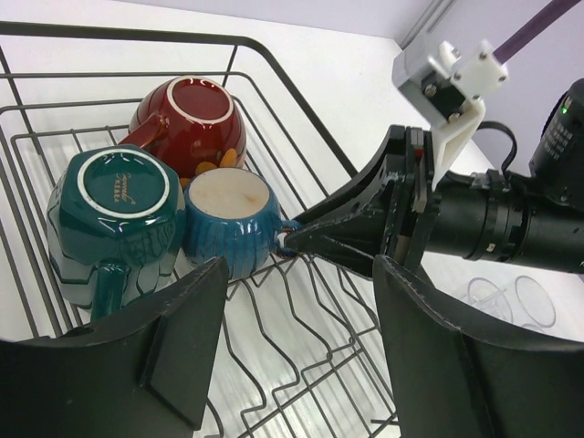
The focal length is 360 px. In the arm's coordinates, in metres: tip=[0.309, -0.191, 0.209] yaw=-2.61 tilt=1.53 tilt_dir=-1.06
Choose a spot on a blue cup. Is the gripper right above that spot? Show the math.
Blue cup: at (235, 223)
Spot straight below the gripper: (202, 372)
Offset right in the picture: about -0.009 m, ignoring height (the point only appears right of the landing spot because of the viewpoint)
Offset up in the picture: about 0.081 m
Picture right, in the arm's axes = (cos(yaw), sin(yaw)) = (cos(-2.61), sin(-2.61)) = (-0.862, -0.507)
Picture up, in the arm's axes = (-sin(yaw), cos(yaw)) = (0.507, -0.862)
Move = offset right * picture right + offset up * picture up = -0.009 * (-0.862, -0.507) + 0.081 * (0.507, -0.862) = (0.049, -0.065) m
Goal = tip + move = (0.309, -0.191) + (0.049, -0.065) = (0.358, -0.256) m
Length of the move = sqrt(0.049^2 + (-0.065)^2) = 0.081 m
Lined up (within 0.02 m)? 0.081 >= 0.02, so no
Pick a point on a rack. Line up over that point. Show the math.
Rack: at (301, 370)
Spot straight below the gripper: (202, 372)
Offset right in the picture: about 0.088 m
Offset up in the picture: about 0.012 m
Picture right, in the arm's axes = (cos(yaw), sin(yaw)) = (cos(-2.61), sin(-2.61)) = (-0.862, -0.507)
Picture up, in the arm's axes = (-sin(yaw), cos(yaw)) = (0.507, -0.862)
Move = offset right * picture right + offset up * picture up = 0.088 * (-0.862, -0.507) + 0.012 * (0.507, -0.862) = (-0.070, -0.055) m
Goal = tip + move = (0.309, -0.191) + (-0.070, -0.055) = (0.239, -0.246) m
Length of the move = sqrt((-0.070)^2 + (-0.055)^2) = 0.089 m
Lined up already (within 0.02 m)? 0.089 >= 0.02, so no
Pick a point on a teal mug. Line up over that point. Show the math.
Teal mug: at (116, 214)
Spot straight below the gripper: (202, 372)
Offset right in the picture: about -0.081 m
Offset up in the picture: about 0.038 m
Picture right, in the arm's axes = (cos(yaw), sin(yaw)) = (cos(-2.61), sin(-2.61)) = (-0.862, -0.507)
Picture up, in the arm's axes = (-sin(yaw), cos(yaw)) = (0.507, -0.862)
Move = offset right * picture right + offset up * picture up = -0.081 * (-0.862, -0.507) + 0.038 * (0.507, -0.862) = (0.089, 0.008) m
Goal = tip + move = (0.309, -0.191) + (0.089, 0.008) = (0.398, -0.183) m
Length of the move = sqrt(0.089^2 + 0.008^2) = 0.089 m
Lined up already (within 0.02 m)? 0.089 >= 0.02, so no
